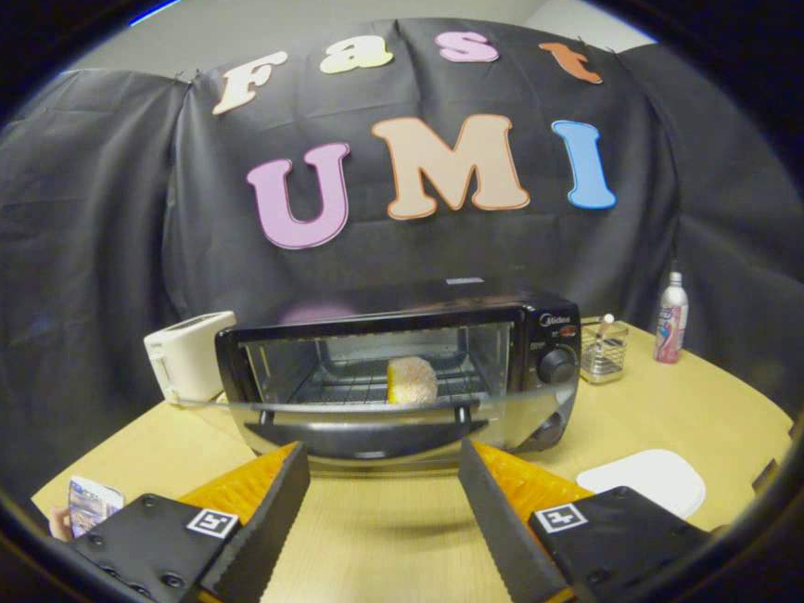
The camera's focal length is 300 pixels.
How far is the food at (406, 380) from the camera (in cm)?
28.8
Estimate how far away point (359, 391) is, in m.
0.439
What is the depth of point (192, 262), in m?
0.780
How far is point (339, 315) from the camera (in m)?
0.258
